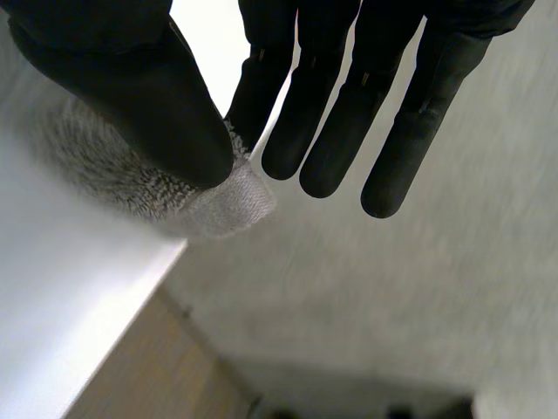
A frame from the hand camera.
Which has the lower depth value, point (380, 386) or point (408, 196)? Point (408, 196)
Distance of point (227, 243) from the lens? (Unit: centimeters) 90.4 centimeters
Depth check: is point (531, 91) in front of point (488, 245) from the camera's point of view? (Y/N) Y
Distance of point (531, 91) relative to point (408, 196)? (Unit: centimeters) 26.4 centimeters
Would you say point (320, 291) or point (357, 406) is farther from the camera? Point (357, 406)
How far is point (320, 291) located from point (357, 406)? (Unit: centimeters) 56.1 centimeters
